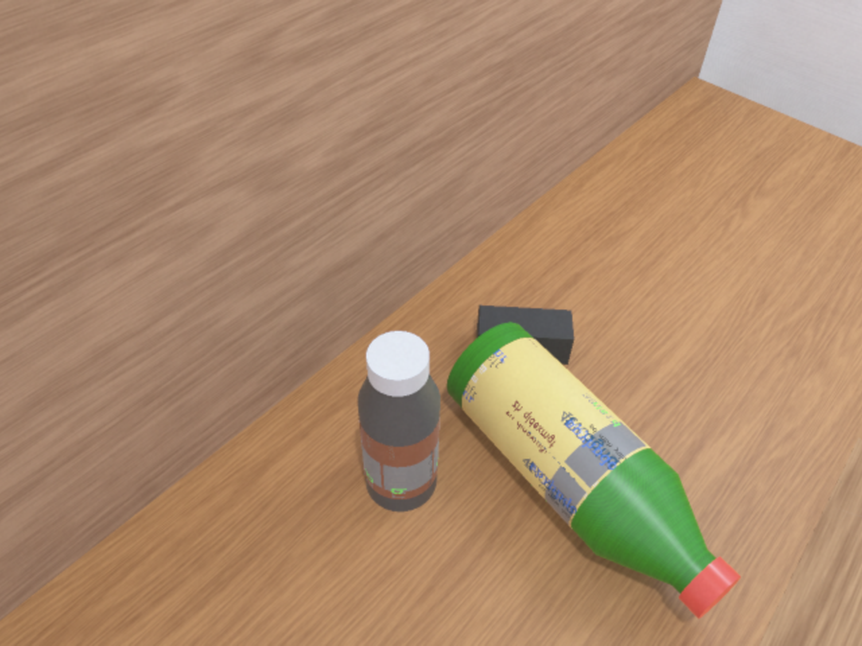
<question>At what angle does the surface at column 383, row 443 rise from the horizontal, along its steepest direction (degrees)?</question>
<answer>90°</answer>
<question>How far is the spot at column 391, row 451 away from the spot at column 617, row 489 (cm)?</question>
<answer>11.7 centimetres</answer>
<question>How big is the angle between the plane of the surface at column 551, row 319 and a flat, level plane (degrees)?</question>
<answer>0°</answer>
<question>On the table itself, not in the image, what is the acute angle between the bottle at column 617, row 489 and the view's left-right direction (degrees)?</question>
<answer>54°</answer>
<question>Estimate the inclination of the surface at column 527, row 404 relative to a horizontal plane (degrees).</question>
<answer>30°</answer>
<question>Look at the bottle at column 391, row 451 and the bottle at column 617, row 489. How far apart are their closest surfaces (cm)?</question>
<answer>2.8 centimetres</answer>
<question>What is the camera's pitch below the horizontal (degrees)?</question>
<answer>49°</answer>
